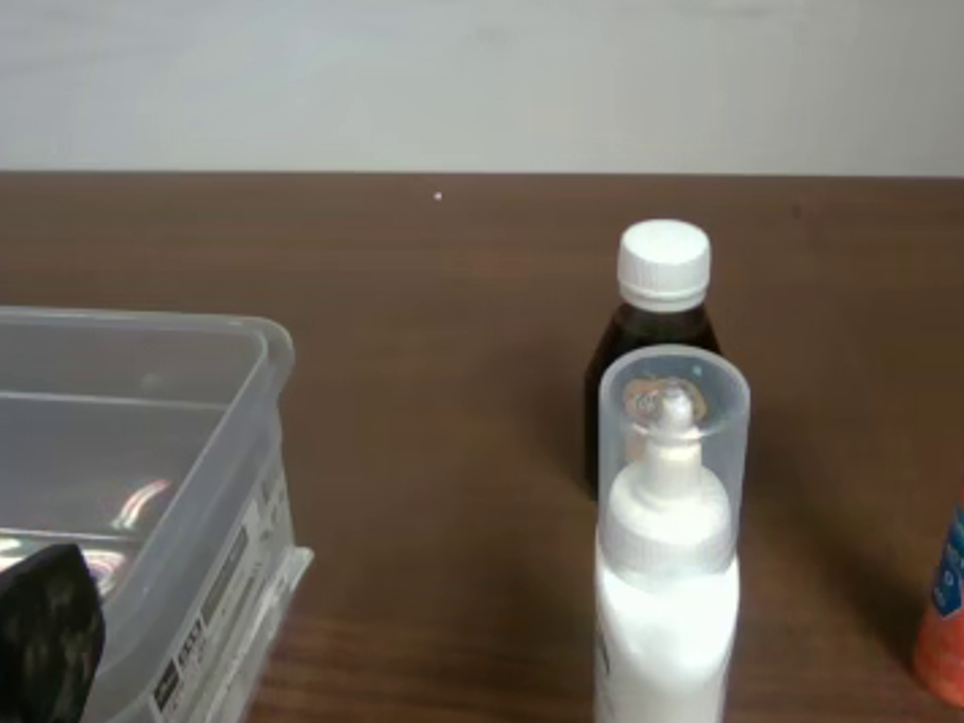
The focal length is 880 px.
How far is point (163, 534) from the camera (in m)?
0.20
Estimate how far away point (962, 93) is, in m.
0.58
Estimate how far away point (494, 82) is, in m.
0.62
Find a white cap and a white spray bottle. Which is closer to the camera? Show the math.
White cap: at (664, 247), depth: about 29.0 cm
White spray bottle: at (670, 502), depth: about 17.5 cm
Depths: 17.5 < 29.0
Answer: white spray bottle
